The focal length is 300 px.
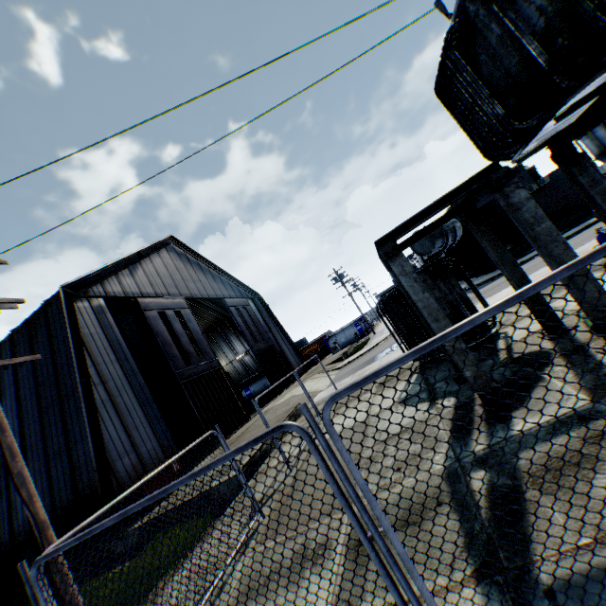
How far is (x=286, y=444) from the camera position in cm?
1140

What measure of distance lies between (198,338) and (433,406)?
18489mm

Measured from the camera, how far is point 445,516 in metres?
3.67

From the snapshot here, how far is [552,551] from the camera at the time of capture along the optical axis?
2617 millimetres

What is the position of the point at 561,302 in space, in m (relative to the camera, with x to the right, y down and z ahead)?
(7.36, -0.01, 8.64)

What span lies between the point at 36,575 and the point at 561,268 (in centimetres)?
555

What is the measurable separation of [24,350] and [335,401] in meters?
19.3

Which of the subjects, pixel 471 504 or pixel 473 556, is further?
pixel 471 504

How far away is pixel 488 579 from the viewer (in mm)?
2701

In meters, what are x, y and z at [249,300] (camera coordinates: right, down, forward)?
(-6.03, -0.27, 34.12)

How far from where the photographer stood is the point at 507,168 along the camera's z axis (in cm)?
510

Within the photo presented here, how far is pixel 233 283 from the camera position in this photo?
33.1 metres

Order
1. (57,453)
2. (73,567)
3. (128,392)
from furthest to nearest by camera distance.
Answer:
(128,392)
(57,453)
(73,567)

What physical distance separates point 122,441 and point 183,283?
542 inches

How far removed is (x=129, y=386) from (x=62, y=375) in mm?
2835

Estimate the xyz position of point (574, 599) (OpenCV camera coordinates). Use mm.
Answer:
(1992, 2179, 2225)

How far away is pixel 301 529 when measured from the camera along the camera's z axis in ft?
17.2

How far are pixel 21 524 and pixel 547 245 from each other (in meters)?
20.7

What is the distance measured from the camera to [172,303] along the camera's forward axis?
2184cm

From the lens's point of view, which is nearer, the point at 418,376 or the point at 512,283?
the point at 512,283

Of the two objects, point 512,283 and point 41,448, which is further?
point 41,448

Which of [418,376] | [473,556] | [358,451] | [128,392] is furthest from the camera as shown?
[128,392]

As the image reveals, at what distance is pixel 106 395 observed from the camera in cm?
1409
